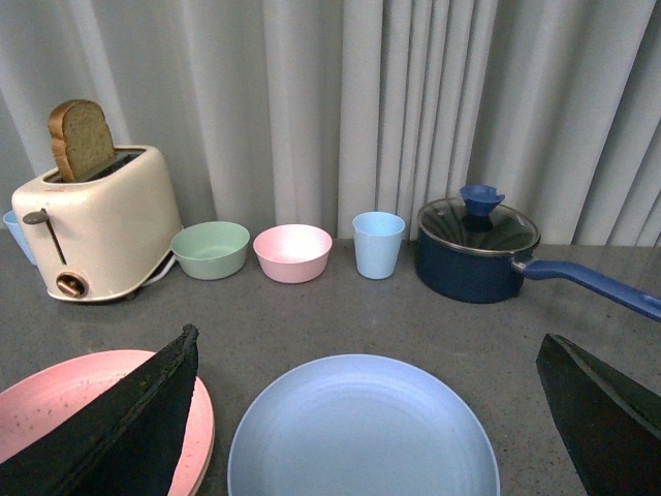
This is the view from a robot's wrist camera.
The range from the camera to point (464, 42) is 0.543 m.
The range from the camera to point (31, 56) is 0.587 m.
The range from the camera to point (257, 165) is 0.687 m.
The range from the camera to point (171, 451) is 0.087 m.
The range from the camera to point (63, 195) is 0.470 m.
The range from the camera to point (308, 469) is 0.355 m.
